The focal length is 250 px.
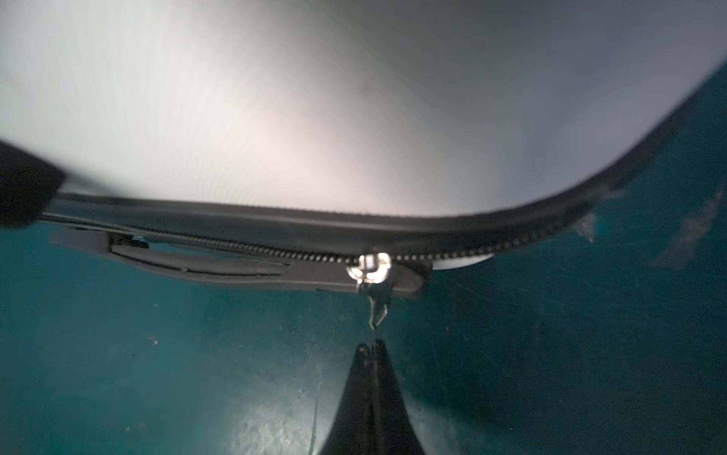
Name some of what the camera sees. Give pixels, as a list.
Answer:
- silver zipper slider (370,270)

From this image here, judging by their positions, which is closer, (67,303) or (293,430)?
(293,430)

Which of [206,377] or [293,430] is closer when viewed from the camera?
[293,430]

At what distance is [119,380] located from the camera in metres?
0.197

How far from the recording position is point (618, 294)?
134mm

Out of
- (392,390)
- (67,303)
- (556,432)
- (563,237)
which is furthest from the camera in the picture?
(67,303)

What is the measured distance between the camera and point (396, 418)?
61mm

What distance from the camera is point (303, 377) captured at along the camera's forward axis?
161 millimetres

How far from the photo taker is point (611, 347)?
0.419 feet

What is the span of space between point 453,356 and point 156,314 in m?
0.229

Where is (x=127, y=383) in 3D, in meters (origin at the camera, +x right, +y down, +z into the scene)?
(-0.180, 0.123, 0.194)

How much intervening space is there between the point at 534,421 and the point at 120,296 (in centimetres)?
31.6

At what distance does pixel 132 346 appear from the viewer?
203 mm

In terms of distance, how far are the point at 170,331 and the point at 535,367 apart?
0.250 meters

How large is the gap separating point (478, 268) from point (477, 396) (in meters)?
0.064

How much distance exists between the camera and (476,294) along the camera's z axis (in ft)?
0.495

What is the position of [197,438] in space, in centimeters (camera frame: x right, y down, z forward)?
(-10.9, 13.9, 16.7)

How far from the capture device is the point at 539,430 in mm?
125
